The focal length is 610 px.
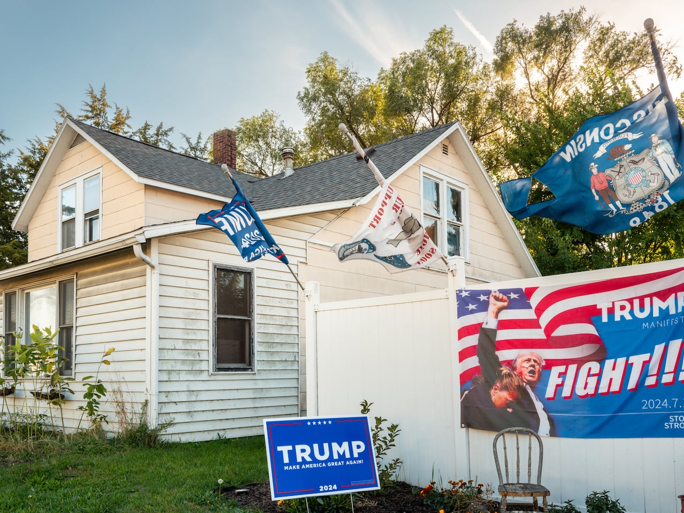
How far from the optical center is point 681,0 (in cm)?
1269

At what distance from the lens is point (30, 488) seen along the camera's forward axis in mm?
6316

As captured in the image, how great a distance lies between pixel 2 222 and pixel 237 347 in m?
20.0

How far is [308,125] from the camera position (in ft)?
94.9

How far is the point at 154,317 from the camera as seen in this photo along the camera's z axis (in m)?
8.83

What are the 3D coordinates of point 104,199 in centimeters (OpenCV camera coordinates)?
(-445, -107, 1152)

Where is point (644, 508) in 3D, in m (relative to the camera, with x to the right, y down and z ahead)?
(2.36, 1.96, 4.72)

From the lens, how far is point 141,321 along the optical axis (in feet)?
29.9

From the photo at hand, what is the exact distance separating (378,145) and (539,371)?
9.05 metres

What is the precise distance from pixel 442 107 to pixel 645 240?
11392 mm

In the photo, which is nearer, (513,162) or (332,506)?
(332,506)

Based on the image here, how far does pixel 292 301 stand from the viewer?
1073 cm

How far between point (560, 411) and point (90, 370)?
7.82 metres

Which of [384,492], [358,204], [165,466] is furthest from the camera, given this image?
[358,204]

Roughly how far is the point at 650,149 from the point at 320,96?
25.4 m

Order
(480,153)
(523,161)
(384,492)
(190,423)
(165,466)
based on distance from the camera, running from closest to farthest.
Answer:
(384,492) → (165,466) → (190,423) → (523,161) → (480,153)

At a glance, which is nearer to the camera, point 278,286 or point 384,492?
point 384,492

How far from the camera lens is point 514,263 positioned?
1533cm

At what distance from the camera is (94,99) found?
26071 mm

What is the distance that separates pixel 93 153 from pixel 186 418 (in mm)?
5955

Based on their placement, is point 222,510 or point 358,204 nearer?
point 222,510

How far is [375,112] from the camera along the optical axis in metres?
28.1

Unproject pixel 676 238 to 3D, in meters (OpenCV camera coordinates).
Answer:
(9.77, -0.52, 17.68)
